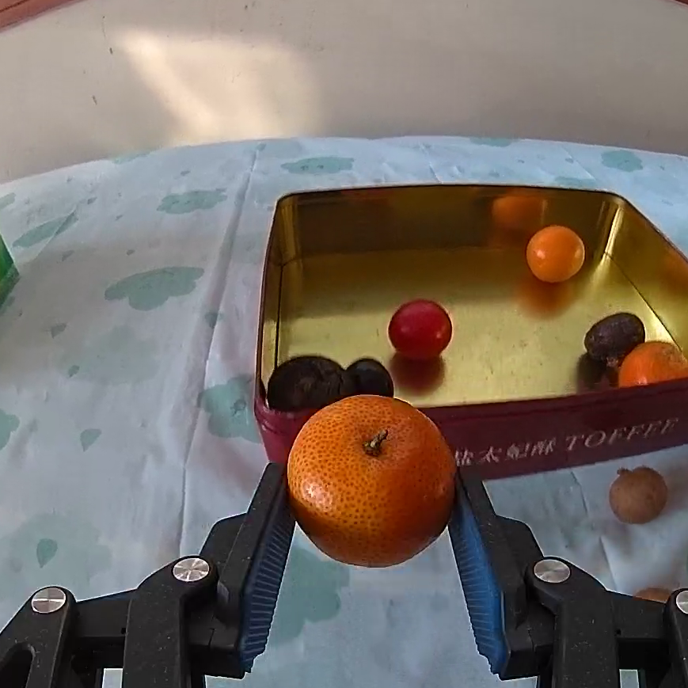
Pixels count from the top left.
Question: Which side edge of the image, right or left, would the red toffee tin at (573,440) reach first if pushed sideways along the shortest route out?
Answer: right

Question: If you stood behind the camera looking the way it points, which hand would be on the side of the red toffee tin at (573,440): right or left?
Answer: right

